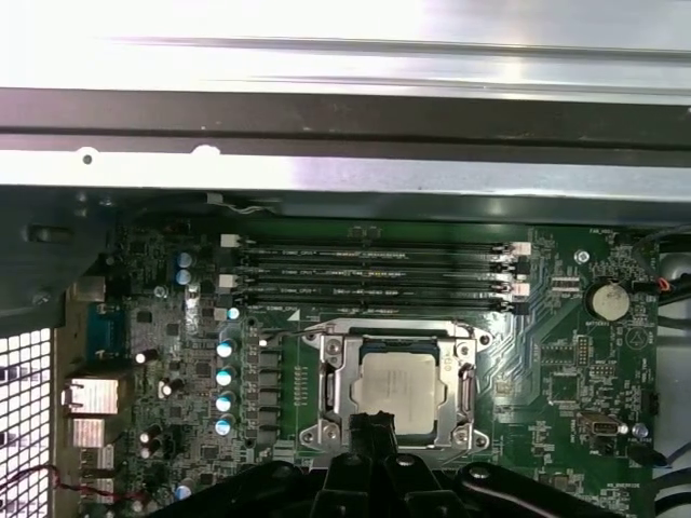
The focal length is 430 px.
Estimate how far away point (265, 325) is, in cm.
23.4
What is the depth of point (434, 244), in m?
0.232
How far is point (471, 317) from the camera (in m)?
0.234
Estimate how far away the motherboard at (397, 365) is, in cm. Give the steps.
Actual size ≈ 29.1 cm
Endpoints: (121, 365), (655, 366)
Size in pixels = √((655 − 121)² + (366 − 365)²) = 534 px
Depth = focal length × actual size / size in pixels = 430 × 29.1 / 534 = 23.4 cm
